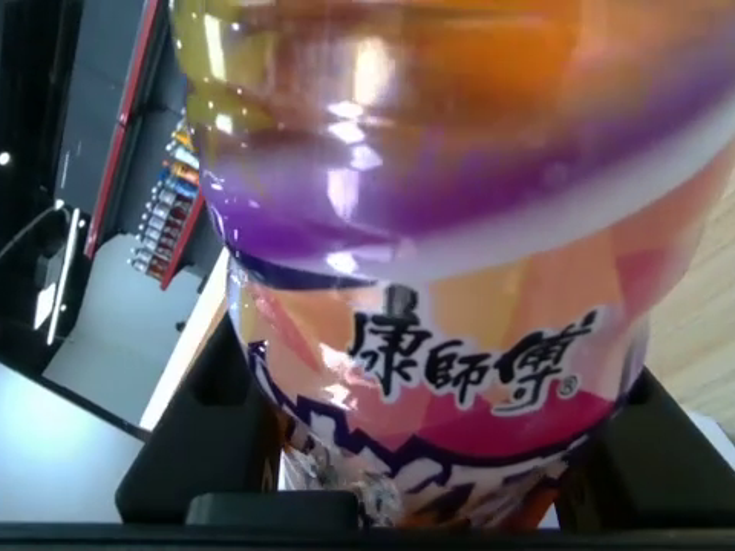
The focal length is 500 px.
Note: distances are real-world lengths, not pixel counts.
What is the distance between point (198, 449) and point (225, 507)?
13mm

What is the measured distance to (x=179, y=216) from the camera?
207.9 centimetres

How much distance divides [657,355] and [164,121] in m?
2.076

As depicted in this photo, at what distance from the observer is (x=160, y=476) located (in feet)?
0.226

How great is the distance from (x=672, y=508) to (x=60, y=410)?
0.736 metres

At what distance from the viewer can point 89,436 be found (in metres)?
0.656

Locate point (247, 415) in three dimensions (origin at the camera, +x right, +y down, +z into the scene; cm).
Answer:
(-1.9, 2.2, 7.9)

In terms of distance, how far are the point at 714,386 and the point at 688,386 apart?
11 mm

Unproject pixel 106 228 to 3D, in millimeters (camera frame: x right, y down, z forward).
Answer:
(-1163, -208, 2250)

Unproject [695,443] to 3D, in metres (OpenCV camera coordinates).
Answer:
(0.049, 0.025, 0.074)

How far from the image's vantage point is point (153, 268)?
226.4cm

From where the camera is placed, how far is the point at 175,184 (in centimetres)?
201.9

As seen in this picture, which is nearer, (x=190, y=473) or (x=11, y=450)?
(x=190, y=473)

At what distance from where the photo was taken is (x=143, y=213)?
2.167 meters

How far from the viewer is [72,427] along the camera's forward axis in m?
0.653

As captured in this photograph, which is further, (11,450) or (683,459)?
(11,450)

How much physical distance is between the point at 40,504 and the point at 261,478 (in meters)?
0.851

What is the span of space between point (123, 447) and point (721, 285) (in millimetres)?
680

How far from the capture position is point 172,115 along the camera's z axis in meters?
1.964

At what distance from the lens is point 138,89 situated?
6.121ft
